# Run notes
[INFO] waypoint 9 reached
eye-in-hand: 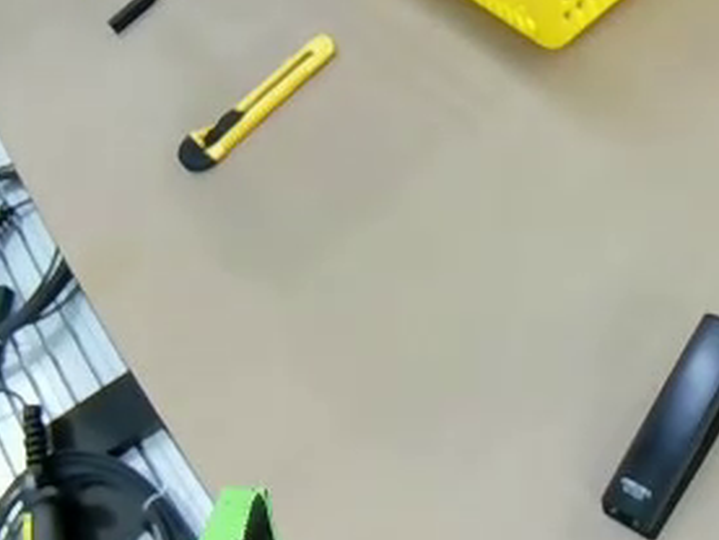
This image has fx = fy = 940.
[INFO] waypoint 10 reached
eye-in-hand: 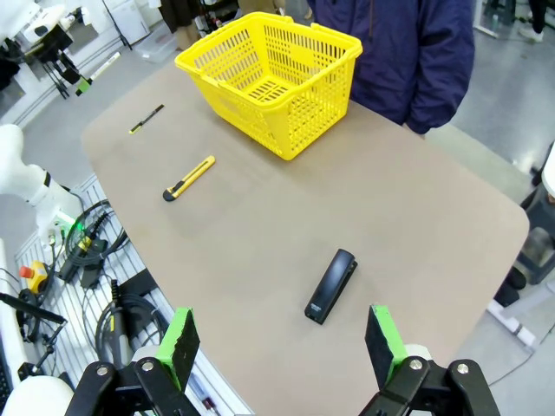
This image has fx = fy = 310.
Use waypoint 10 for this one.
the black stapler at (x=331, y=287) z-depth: 45.8 centimeters.
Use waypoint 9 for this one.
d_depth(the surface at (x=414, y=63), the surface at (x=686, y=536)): 21.1 centimeters.
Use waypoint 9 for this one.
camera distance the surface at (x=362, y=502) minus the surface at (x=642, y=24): -8.3 centimeters.
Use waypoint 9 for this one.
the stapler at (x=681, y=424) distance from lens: 44.5 centimeters.
